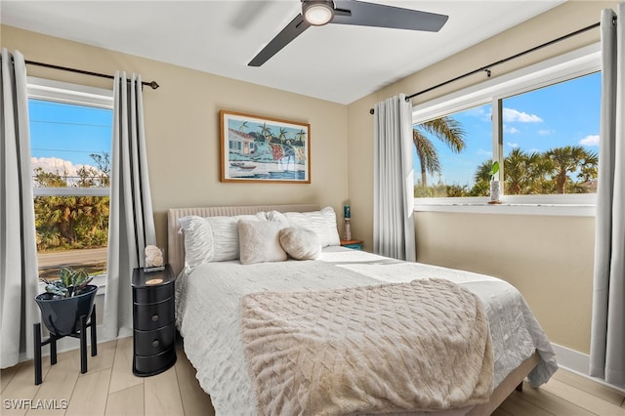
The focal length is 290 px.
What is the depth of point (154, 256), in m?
2.33
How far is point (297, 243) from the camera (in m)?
2.49
